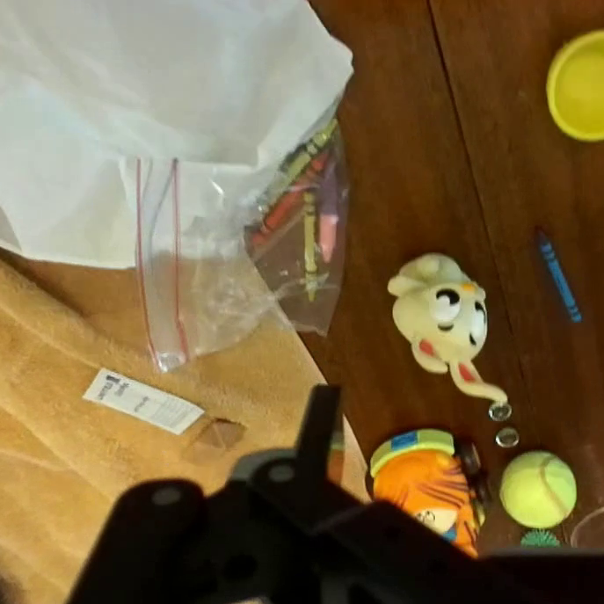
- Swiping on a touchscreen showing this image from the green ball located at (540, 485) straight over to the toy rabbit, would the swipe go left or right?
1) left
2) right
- 1
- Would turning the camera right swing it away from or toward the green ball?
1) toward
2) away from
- 1
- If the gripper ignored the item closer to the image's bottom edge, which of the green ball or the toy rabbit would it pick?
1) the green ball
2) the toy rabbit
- 2
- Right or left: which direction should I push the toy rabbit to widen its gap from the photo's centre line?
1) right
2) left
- 1
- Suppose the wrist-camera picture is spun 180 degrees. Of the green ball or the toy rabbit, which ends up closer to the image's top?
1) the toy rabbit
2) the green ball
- 2
